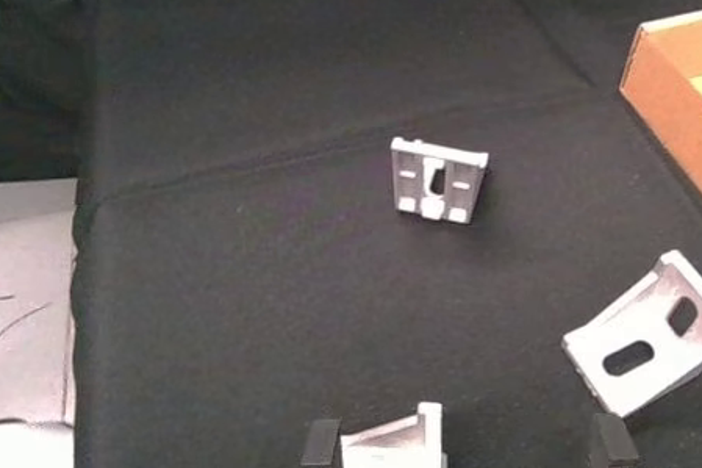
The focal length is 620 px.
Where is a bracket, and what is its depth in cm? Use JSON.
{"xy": [641, 331], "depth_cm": 23.0}
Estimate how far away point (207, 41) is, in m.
0.34
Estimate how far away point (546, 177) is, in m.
0.29
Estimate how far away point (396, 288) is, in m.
0.25
